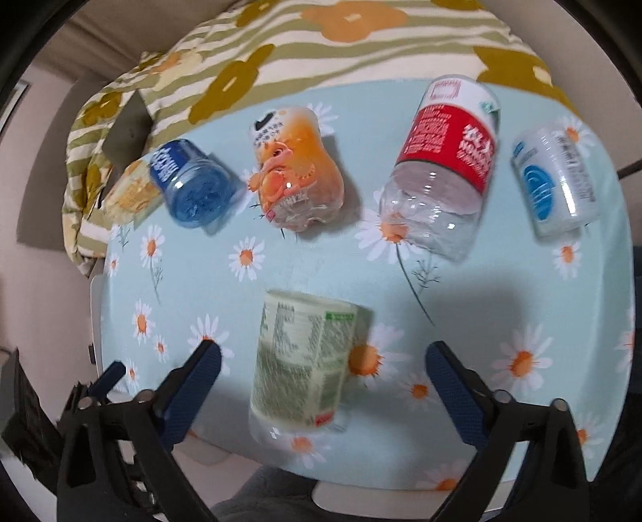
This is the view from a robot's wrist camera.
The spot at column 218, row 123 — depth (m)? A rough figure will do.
0.25 m
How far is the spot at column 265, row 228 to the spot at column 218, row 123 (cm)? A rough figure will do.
17 cm
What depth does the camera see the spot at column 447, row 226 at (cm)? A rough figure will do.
17 cm
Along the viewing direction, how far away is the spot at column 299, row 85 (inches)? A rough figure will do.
16 in
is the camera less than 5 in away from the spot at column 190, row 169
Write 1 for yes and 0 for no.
0
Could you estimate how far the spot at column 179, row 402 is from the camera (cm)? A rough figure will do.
7 cm
